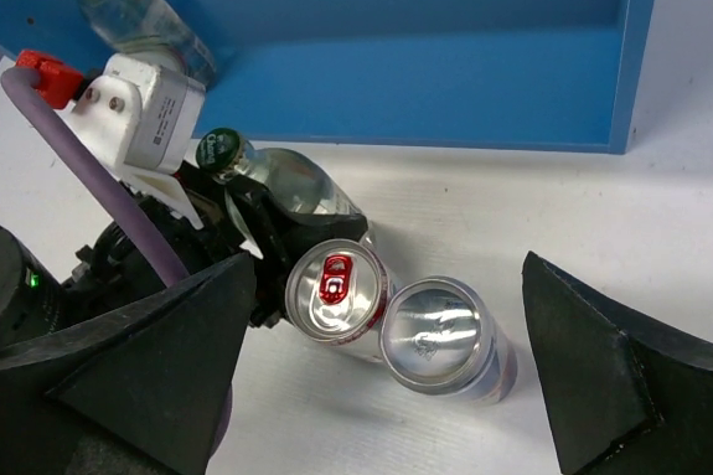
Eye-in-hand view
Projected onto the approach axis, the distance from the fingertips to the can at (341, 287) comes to 4 centimeters.
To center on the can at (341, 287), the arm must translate left.
